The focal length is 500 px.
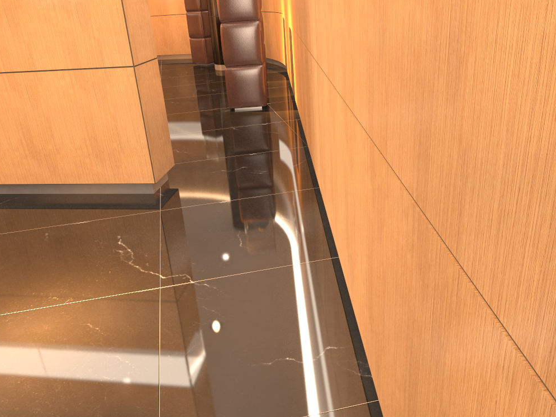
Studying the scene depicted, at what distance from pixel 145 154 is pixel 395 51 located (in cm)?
273

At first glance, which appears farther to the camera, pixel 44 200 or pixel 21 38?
pixel 44 200

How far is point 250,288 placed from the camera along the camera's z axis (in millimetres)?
2452

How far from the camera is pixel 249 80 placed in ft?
19.3

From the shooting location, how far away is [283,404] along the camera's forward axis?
5.77ft

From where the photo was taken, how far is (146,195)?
370 centimetres

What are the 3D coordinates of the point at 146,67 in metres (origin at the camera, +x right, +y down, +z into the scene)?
(-0.92, -0.98, 3.46)

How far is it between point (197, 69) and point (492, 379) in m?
9.45

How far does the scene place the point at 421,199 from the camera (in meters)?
0.97

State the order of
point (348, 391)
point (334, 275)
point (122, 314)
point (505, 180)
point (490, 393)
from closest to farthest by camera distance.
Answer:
point (505, 180)
point (490, 393)
point (348, 391)
point (122, 314)
point (334, 275)

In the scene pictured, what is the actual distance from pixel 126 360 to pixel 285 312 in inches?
27.9

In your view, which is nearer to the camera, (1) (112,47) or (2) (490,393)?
(2) (490,393)

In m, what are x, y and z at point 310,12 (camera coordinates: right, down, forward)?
(0.20, -1.21, 3.06)

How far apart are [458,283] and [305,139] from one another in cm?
403

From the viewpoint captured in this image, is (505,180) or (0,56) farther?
(0,56)

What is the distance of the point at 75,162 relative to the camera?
3651mm

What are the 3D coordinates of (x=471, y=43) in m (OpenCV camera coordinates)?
(0.26, -0.22, 0.67)

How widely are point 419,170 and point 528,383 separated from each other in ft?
1.56

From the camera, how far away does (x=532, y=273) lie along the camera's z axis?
21.7 inches

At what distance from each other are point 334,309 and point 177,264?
0.95 metres

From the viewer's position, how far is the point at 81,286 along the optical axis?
8.47ft

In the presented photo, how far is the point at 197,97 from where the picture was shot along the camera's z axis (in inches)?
275

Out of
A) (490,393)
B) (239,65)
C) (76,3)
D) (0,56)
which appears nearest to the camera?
(490,393)
